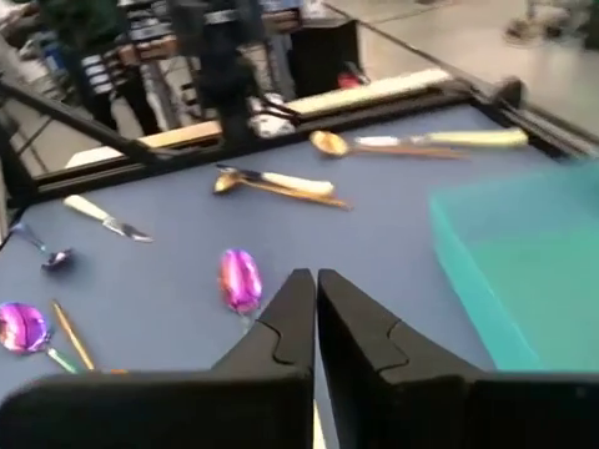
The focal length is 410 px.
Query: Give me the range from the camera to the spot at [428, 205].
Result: 45.6 cm
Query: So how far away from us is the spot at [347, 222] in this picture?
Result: 45.5 cm
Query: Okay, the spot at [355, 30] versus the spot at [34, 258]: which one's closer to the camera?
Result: The spot at [34, 258]
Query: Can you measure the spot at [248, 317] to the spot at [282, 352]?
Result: 31.1 cm
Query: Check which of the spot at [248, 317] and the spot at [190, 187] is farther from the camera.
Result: The spot at [190, 187]
